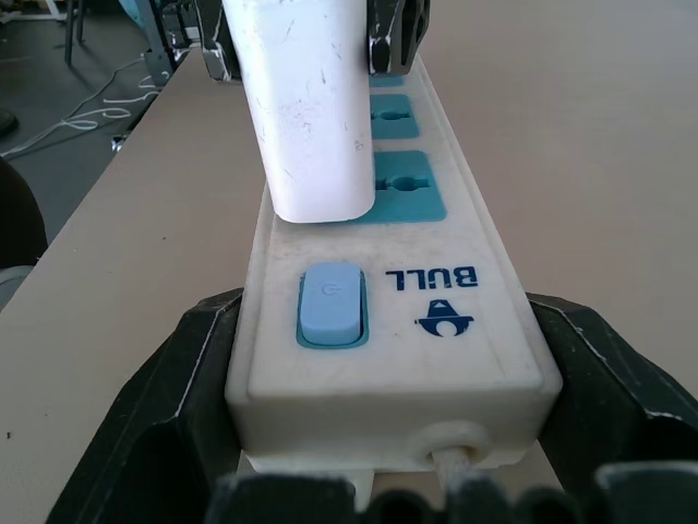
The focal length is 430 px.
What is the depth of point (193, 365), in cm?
6.7
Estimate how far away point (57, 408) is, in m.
0.118
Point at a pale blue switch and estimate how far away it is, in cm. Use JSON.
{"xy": [331, 295], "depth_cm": 7.9}
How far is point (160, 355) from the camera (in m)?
0.069
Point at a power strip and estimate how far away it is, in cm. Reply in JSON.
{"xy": [447, 366], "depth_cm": 7.1}
